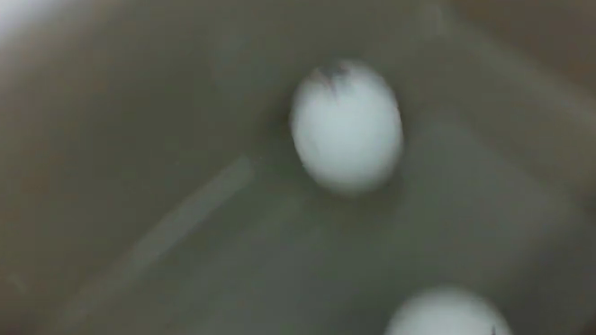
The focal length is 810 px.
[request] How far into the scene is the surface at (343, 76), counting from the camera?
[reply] About 28.7 cm from the camera.
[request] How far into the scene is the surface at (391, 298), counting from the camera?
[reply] About 27.6 cm from the camera.
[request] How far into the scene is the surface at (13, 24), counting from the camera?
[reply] About 23.7 cm from the camera.
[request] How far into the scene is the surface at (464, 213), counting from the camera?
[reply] About 29.1 cm from the camera.
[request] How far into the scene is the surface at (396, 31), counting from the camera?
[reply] About 33.5 cm from the camera.
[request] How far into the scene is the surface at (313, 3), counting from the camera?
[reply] About 29.4 cm from the camera.
